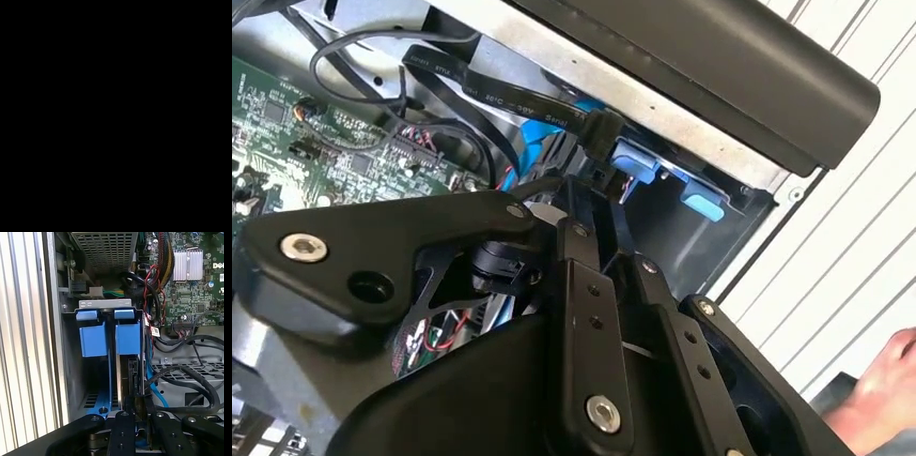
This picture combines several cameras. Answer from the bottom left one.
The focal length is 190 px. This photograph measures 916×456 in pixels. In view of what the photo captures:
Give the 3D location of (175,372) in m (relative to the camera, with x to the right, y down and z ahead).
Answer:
(0.084, 0.038, 0.237)

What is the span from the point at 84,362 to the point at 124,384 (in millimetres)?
83

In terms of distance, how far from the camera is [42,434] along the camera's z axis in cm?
33.8

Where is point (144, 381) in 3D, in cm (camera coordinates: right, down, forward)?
(3.4, 3.9, 18.7)

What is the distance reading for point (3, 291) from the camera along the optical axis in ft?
1.01

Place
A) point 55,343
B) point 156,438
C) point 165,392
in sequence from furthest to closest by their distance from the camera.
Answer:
point 165,392
point 55,343
point 156,438

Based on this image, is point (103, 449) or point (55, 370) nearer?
point (103, 449)

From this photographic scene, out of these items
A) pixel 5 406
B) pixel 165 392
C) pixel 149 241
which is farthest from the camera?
pixel 5 406

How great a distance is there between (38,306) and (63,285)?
17.1cm

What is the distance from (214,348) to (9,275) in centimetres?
36.0

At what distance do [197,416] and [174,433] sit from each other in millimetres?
25

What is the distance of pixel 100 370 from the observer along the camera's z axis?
30.5 centimetres

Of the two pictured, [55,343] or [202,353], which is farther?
[202,353]

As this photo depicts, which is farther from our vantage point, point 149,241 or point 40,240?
point 40,240

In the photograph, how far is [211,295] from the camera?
0.927 feet

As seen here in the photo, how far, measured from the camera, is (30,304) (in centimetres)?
31.0

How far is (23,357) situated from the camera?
0.32m

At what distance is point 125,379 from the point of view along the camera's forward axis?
17.1cm

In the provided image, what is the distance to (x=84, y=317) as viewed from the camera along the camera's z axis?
15.5 centimetres

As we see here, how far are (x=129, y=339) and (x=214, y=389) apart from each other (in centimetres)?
11.9

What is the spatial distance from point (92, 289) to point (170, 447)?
173 mm

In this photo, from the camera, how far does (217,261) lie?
27.5 centimetres

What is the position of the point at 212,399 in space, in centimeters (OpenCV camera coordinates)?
(11.1, 6.2, 19.6)
